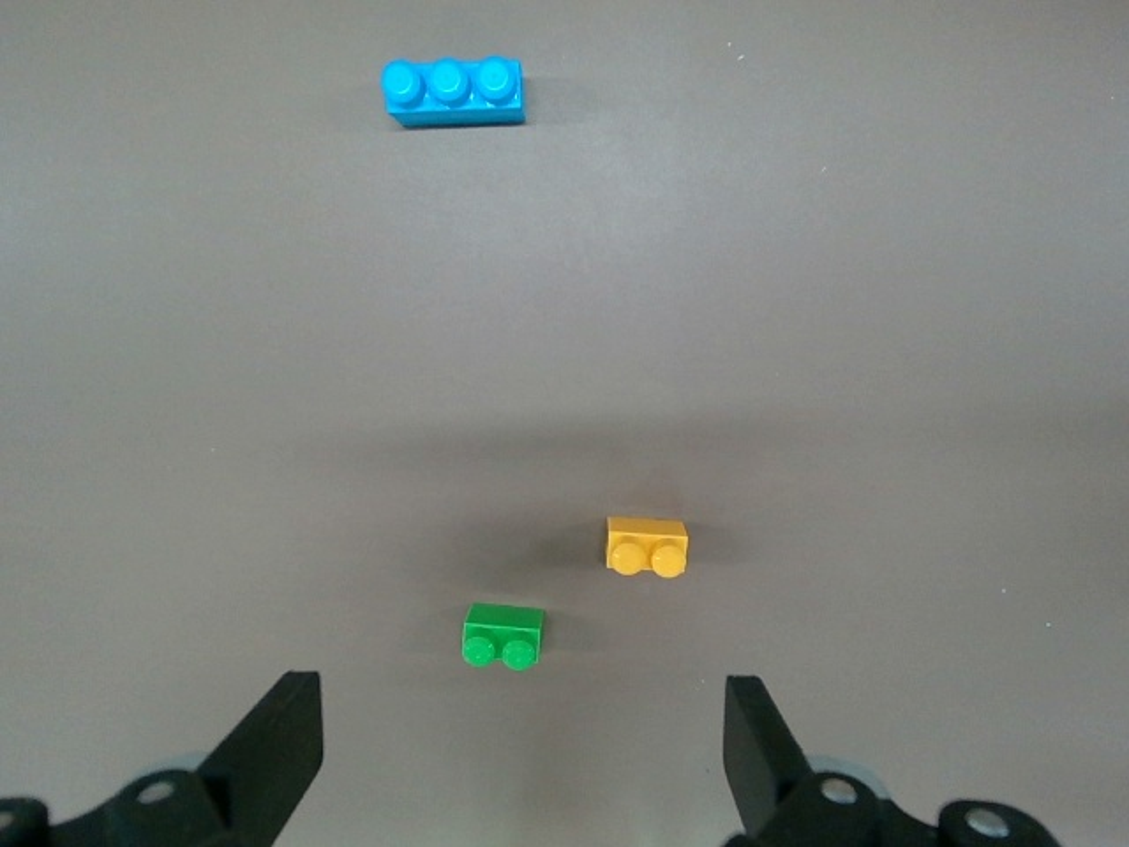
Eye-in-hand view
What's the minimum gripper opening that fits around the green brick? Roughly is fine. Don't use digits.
sixty-three millimetres

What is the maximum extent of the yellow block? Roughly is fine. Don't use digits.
sixty-one millimetres

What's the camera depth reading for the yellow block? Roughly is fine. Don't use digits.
five hundred twenty-nine millimetres

